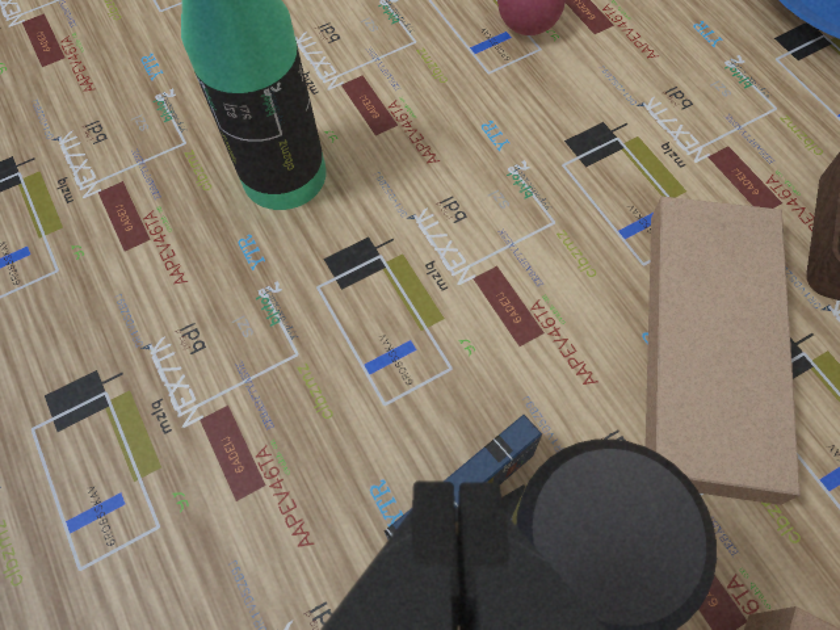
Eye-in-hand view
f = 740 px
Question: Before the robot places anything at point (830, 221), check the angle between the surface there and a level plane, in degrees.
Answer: 89

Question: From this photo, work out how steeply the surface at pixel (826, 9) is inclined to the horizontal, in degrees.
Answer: 1

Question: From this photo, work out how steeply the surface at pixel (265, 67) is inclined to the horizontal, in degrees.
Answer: 90

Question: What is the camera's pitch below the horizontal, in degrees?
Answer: 64

